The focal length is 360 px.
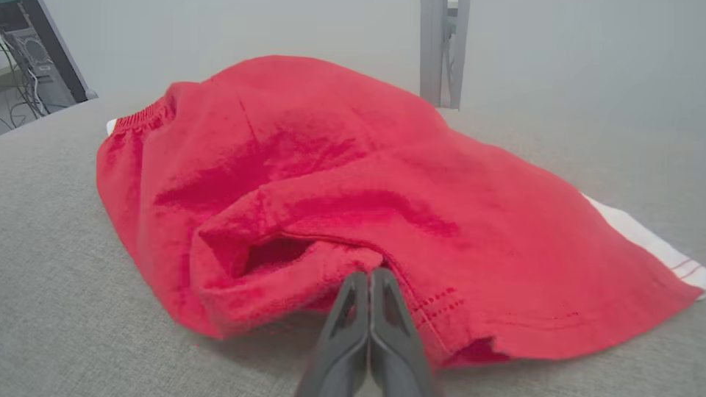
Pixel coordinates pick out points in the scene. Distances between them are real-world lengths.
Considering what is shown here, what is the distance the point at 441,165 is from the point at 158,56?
0.816 m

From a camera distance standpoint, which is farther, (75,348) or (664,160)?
(664,160)

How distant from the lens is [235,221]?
156mm

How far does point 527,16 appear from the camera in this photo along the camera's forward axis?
0.514m

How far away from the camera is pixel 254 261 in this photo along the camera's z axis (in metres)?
0.163

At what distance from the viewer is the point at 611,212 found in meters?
0.213

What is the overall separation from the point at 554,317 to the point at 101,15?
3.233ft

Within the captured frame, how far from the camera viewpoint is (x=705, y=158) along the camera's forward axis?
0.914ft

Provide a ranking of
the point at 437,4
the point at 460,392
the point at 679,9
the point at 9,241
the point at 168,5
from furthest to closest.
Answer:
the point at 168,5
the point at 437,4
the point at 679,9
the point at 9,241
the point at 460,392

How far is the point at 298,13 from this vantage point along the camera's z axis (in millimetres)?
644

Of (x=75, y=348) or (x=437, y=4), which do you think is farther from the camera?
(x=437, y=4)

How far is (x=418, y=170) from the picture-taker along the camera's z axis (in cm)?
18.0

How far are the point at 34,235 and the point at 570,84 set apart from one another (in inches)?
25.37

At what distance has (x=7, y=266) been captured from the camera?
9.15 inches

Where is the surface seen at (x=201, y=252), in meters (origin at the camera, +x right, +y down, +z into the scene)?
(-0.064, 0.023, 0.152)

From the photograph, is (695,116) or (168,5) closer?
(695,116)

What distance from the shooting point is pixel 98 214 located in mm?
269

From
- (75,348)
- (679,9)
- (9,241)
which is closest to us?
(75,348)

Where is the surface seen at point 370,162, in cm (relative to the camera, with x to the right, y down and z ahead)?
(0.9, -1.8, 17.9)

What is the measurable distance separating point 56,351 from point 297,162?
153 mm

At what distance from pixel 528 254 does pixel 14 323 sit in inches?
10.69

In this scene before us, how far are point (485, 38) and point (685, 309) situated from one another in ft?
1.637

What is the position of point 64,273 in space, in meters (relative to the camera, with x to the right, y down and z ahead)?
(-0.177, 0.046, 0.219)
